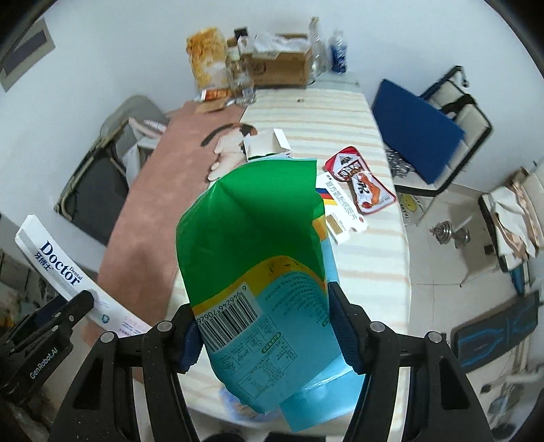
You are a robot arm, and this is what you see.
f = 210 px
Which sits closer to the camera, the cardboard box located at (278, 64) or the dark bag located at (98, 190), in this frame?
The cardboard box.
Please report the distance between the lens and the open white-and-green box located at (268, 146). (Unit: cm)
39.1 cm.
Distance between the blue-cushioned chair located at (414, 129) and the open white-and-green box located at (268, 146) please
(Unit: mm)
734 mm.
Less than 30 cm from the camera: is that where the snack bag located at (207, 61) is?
No.
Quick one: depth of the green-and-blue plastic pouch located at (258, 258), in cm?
8.8 cm.
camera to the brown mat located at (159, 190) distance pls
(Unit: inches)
19.2 in.
